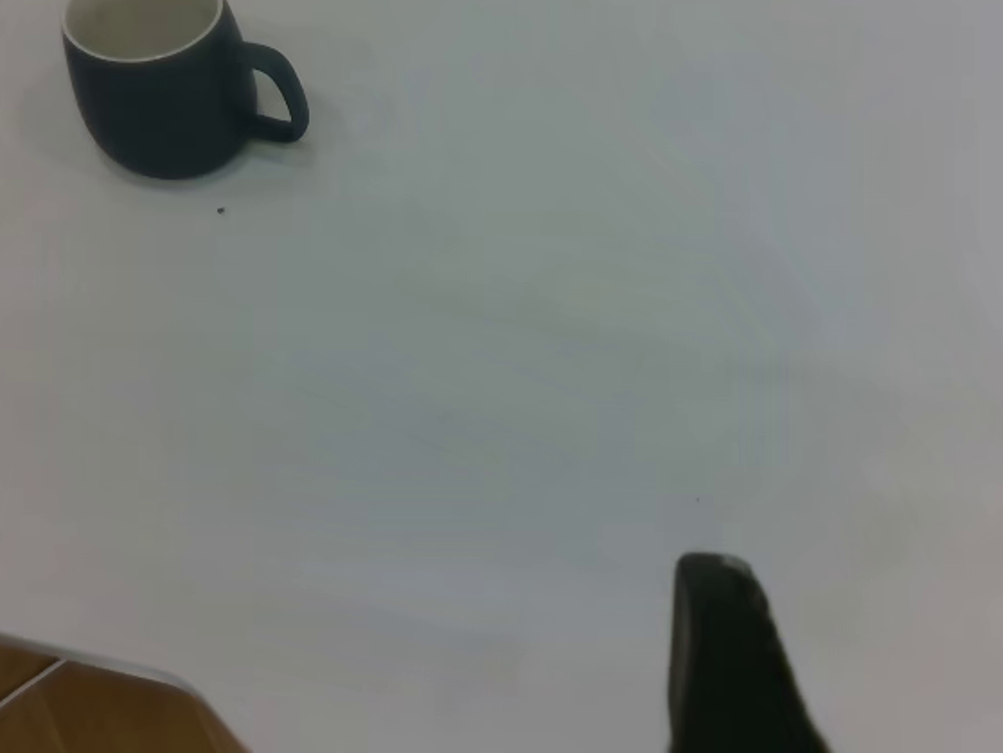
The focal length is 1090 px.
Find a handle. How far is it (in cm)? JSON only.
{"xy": [261, 60], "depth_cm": 56.6}
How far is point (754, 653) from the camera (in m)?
0.101
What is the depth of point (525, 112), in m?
0.616
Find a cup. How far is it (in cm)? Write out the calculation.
Pixel: (162, 62)
Edge pixels: (76, 99), (241, 40)
Apparent size = √((241 − 76)² + (99 − 40)²) = 175 px
Real size ≈ 9.2 cm
Distance = focal length × real size / apparent size = 1090 × 9.2 / 175 = 57.3 cm
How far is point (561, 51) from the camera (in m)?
0.640
